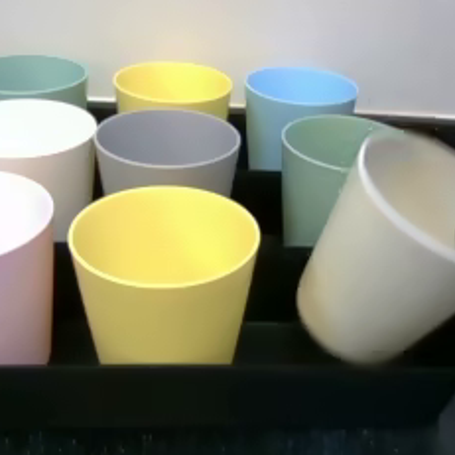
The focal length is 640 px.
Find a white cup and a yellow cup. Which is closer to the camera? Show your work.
White cup: at (392, 276), depth: about 26.1 cm
Yellow cup: at (166, 237), depth: about 30.4 cm
Comparison: 26.1 < 30.4
Closer: white cup
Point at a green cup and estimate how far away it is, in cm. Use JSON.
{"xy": [324, 136], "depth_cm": 40.3}
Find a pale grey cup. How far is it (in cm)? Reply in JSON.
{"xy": [166, 146], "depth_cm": 38.7}
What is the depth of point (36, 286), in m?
0.27
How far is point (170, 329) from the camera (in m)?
0.25
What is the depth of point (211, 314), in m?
0.26
